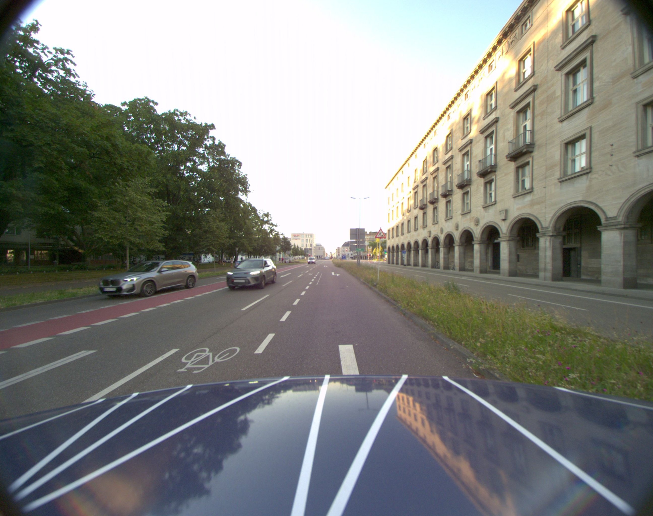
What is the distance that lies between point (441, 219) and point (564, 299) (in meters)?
22.1

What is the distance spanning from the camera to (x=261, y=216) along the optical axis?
206 ft

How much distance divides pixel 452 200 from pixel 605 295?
1918 centimetres

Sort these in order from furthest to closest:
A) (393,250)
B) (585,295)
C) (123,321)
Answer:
(393,250)
(585,295)
(123,321)

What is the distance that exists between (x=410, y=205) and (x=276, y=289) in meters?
37.8

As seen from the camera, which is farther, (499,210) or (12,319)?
(499,210)

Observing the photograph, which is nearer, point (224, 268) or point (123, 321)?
point (123, 321)

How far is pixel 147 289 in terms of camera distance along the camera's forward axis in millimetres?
10035

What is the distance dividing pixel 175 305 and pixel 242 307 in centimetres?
274

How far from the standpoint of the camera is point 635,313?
7451mm

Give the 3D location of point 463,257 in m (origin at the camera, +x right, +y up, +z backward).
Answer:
(15.37, 0.32, -26.02)

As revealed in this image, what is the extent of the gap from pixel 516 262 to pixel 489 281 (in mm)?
3862

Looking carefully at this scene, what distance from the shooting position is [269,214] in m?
60.9

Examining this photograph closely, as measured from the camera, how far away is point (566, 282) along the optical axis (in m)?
14.9

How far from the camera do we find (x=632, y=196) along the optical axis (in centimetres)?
1113

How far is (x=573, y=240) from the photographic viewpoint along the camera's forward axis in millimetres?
17312

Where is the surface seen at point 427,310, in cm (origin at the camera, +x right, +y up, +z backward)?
(251, -126, -578)

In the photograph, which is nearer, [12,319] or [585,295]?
[12,319]

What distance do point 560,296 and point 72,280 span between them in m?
28.3

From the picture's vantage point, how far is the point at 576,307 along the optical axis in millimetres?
8152

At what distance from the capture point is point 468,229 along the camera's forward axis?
24.3 meters

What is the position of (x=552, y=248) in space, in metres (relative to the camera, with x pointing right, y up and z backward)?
(14.85, 0.79, -15.13)

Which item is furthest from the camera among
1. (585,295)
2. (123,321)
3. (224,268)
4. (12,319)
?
(224,268)
